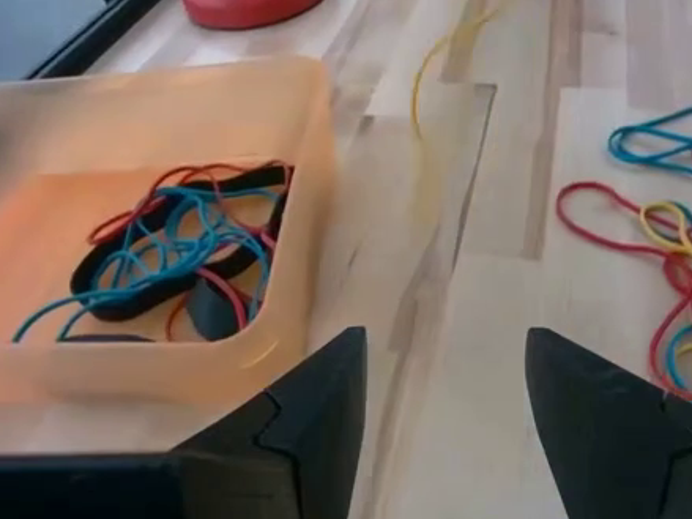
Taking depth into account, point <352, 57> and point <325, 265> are 8.2 inches apart.
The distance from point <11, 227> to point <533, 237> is 12.9 inches.
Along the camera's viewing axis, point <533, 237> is 10.4 inches out.
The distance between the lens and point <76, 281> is 11.4 inches.
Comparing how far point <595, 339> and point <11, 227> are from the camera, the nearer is point <595, 339>.
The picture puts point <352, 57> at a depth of 16.0 inches.
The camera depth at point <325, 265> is 11.1 inches.
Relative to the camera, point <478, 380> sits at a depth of 8.8 inches.
